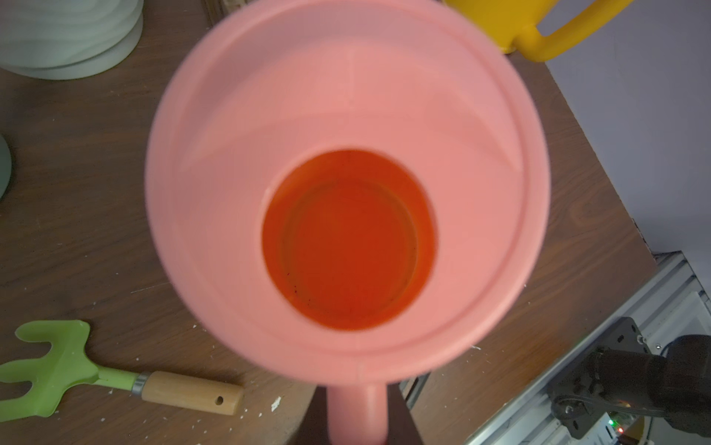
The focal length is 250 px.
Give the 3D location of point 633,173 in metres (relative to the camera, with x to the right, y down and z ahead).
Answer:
(0.526, -0.119, 0.472)

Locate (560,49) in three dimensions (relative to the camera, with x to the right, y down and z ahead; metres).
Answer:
(0.157, -0.137, 0.191)

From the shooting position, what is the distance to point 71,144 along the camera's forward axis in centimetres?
25.6

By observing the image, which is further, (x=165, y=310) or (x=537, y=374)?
(x=537, y=374)

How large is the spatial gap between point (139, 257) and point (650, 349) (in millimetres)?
753

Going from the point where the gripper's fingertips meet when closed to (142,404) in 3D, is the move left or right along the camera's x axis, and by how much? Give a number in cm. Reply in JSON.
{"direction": "left", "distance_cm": 18.5}

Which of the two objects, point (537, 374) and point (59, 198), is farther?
point (537, 374)

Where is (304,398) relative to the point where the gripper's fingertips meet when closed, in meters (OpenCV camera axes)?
(-0.052, 0.101, 0.160)

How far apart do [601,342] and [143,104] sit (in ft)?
2.29

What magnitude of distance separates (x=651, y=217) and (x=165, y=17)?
850 millimetres

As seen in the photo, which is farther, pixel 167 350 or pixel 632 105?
pixel 632 105

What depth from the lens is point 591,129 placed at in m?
0.50

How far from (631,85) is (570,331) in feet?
1.37

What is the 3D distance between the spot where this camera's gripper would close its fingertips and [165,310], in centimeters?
23.4

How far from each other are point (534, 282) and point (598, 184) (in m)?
0.28

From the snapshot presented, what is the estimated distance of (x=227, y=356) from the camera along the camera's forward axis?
244 mm

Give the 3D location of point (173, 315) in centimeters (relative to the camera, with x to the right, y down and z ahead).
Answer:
(-17.6, 6.8, 24.1)

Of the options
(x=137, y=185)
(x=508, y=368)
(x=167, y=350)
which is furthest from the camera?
(x=508, y=368)

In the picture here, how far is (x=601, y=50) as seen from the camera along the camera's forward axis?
0.45 meters

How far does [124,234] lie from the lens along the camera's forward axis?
0.818 feet

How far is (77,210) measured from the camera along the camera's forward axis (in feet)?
0.80

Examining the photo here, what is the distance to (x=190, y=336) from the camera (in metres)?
0.24

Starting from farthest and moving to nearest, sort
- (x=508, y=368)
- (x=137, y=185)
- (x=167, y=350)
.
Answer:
(x=508, y=368), (x=137, y=185), (x=167, y=350)

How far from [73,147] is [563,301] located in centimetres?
65.8

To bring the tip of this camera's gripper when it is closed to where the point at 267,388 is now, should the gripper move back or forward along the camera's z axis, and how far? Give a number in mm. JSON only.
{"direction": "forward", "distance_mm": 152}

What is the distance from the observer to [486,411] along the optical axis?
317 millimetres

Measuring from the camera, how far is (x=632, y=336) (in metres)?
0.41
